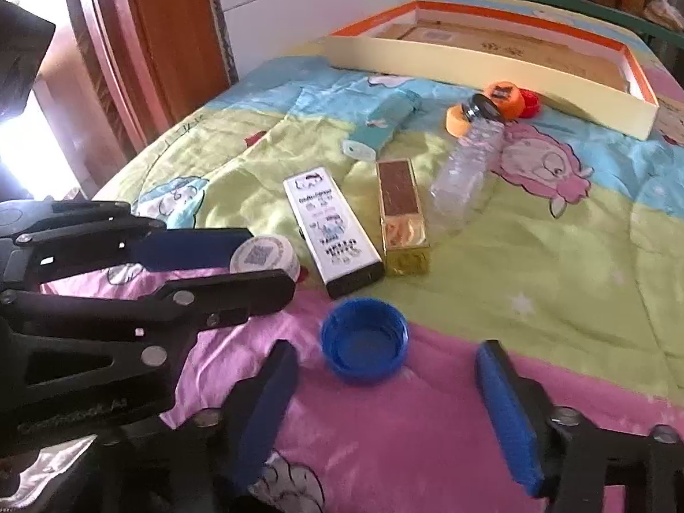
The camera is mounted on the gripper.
1. Horizontally, relative to the cartoon sheep cloth at pixel (539, 164), is the blue cap at pixel (362, 336) left or right in the picture?
left
2. In the image, is the teal lighter at pixel (368, 138) down or up with respect to the blue cap at pixel (362, 336)?
up
3. If the orange cap at pixel (506, 96) stays put, which way does the blue cap at pixel (362, 336) go to reach it, right or left?
right
4. In terms of the image's left and right, which way does the gold lighter at pixel (401, 208) go to reach the cartoon sheep cloth at pixel (539, 164)?
right
